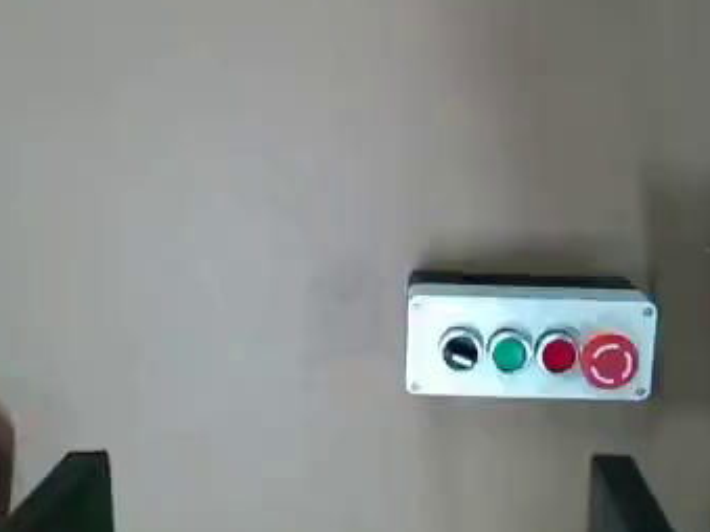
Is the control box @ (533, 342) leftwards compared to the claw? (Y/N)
N
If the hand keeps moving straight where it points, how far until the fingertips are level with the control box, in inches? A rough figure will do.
15
